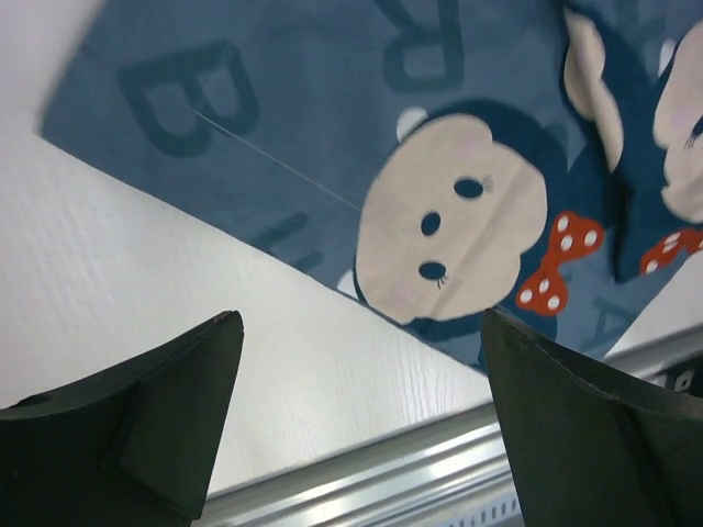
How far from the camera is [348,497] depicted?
0.339 m

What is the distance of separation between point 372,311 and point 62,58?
0.672ft

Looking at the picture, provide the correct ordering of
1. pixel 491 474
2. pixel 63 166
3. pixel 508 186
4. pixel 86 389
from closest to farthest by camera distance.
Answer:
pixel 86 389, pixel 63 166, pixel 508 186, pixel 491 474

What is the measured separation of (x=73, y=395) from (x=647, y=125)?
0.314m

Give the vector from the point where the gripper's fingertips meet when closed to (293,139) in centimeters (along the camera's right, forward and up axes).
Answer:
(-3.4, 7.4, 8.4)

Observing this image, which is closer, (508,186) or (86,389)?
(86,389)

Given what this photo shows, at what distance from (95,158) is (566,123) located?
26.4 centimetres

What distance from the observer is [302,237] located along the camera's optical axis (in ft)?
0.802

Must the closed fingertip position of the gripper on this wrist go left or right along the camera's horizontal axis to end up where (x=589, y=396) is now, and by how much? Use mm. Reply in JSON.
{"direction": "right", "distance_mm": 41}

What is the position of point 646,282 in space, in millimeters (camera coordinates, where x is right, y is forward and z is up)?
(232, 341, -15)

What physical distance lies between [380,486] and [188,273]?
0.236m

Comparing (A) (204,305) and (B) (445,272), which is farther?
(B) (445,272)

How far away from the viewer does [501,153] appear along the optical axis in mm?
260

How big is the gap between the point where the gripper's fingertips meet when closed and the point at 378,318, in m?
0.133

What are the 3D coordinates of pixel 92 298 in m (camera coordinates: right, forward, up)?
(-0.139, 0.224, -0.018)

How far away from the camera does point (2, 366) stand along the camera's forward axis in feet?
0.737

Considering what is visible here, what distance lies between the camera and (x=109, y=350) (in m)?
0.237

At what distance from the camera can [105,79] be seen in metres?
0.190

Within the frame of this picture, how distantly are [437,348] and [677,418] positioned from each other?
0.830 feet

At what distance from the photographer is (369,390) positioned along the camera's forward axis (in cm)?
30.2

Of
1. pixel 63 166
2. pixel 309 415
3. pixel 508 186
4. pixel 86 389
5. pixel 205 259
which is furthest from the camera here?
pixel 309 415

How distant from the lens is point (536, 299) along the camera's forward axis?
31.4 centimetres

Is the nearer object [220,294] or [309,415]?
[220,294]

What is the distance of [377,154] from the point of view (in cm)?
23.8

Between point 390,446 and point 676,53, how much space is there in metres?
0.325

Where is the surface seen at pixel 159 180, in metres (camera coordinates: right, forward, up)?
(-0.098, 0.212, 0.042)

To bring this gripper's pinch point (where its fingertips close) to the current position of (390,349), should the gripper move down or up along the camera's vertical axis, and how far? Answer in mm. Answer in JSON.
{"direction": "down", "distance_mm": 39}
